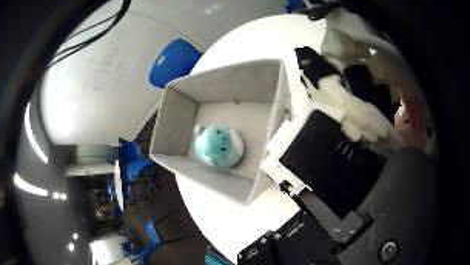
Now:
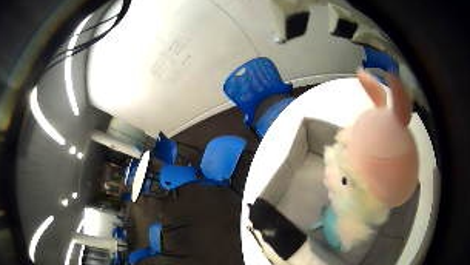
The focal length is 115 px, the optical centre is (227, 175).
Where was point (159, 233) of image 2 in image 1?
[153, 227]
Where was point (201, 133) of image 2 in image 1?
hidden
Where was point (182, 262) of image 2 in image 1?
[185, 245]
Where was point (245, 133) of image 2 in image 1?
hidden
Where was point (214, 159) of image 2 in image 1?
hidden
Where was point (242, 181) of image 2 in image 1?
hidden
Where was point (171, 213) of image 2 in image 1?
[160, 207]
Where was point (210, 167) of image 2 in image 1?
hidden
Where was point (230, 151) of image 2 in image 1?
hidden
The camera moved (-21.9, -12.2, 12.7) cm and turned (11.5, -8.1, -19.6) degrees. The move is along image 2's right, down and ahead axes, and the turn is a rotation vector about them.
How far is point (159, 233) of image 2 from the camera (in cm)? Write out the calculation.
Match in image 1: (153, 227)
Lens distortion: too large to triangulate
Estimated depth ≈ 133.7 cm
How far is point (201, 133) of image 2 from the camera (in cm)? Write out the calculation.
Match in image 1: hidden, so can't triangulate
Estimated depth ≈ 241.9 cm
